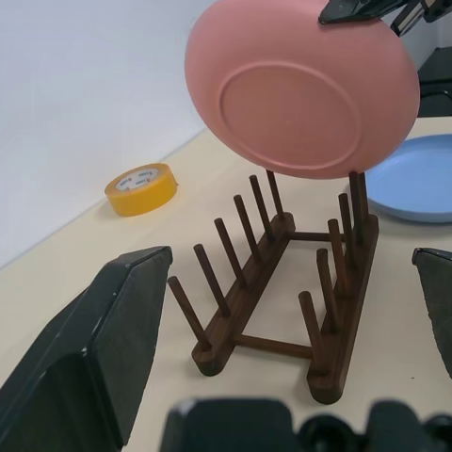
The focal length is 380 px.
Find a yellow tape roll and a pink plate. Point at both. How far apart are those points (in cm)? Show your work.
Yellow tape roll: pixel (143, 188), depth: about 55.8 cm
Pink plate: pixel (313, 101), depth: about 25.7 cm
Offset across the image: about 21.6 cm
Depth offset = 55.8 - 25.7 = 30.1 cm
Distance = sqrt(offset across the image^2 + depth offset^2) = sqrt(21.6^2 + 30.1^2) = 37.0 cm
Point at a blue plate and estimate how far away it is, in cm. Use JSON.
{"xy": [440, 178], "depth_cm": 43.9}
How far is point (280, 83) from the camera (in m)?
0.254
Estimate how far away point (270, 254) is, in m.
0.379
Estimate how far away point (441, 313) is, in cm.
9.1
